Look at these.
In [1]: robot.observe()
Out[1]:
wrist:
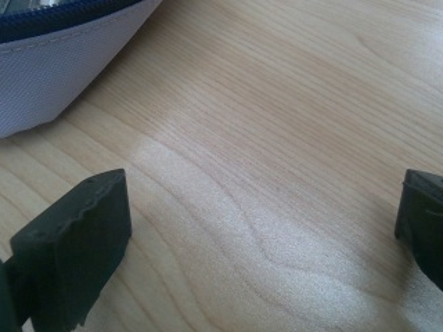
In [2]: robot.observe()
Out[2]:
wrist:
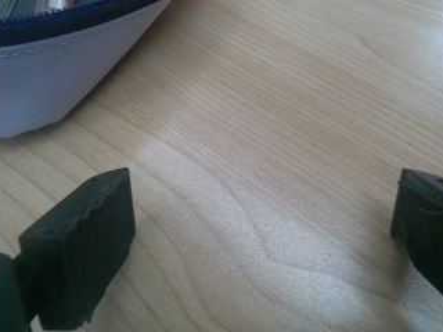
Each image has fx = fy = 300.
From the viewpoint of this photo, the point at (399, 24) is 14 cm away.
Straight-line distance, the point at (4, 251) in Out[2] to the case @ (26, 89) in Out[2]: 5 cm.
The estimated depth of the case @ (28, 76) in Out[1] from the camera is 10 cm.
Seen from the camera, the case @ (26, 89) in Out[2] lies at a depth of 11 cm.
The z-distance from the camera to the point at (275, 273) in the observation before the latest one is 9 cm.
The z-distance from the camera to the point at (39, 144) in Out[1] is 12 cm.
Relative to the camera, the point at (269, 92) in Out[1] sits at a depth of 13 cm.
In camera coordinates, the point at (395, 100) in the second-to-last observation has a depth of 12 cm.
